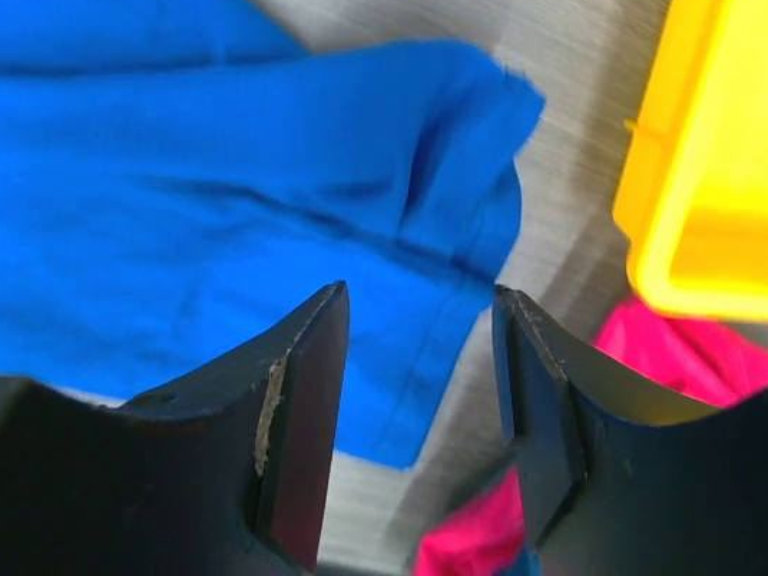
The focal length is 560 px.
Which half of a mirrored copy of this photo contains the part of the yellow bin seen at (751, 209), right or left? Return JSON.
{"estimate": "left"}
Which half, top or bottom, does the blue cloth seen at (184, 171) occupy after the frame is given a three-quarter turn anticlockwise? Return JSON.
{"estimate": "top"}
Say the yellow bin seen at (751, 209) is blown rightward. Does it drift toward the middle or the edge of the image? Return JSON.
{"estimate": "the edge"}
